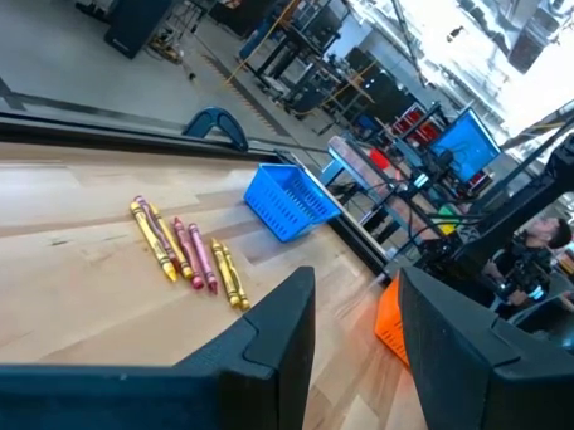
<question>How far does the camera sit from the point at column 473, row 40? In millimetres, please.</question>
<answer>I'd estimate 3945 millimetres.</answer>
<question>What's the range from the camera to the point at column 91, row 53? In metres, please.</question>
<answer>2.81 metres from the camera.</answer>
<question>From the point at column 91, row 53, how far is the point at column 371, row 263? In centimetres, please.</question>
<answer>About 276 centimetres, straight-line.</answer>
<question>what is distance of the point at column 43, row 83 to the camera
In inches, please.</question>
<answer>About 84 inches from the camera.</answer>
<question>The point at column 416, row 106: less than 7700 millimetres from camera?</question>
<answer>yes</answer>
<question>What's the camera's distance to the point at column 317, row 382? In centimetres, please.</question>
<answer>39 centimetres, roughly.</answer>
